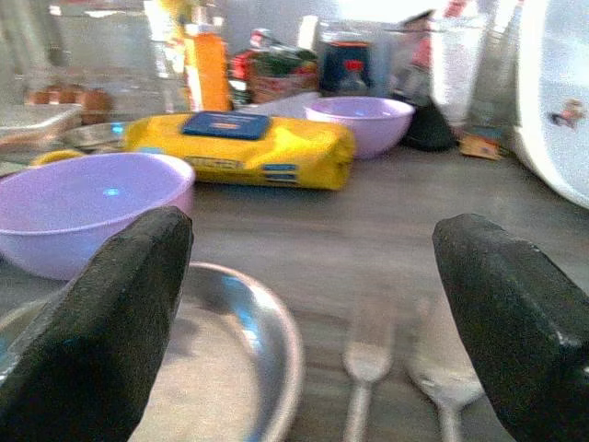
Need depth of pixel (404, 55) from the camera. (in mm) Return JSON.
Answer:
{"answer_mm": 550}
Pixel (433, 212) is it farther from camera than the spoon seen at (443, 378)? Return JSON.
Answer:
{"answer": true}
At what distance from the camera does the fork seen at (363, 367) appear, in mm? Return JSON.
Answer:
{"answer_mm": 186}
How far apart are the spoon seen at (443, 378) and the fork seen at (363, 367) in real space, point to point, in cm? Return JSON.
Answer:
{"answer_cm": 3.7}
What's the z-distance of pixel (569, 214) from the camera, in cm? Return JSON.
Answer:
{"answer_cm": 32.9}
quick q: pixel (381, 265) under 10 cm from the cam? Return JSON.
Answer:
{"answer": false}
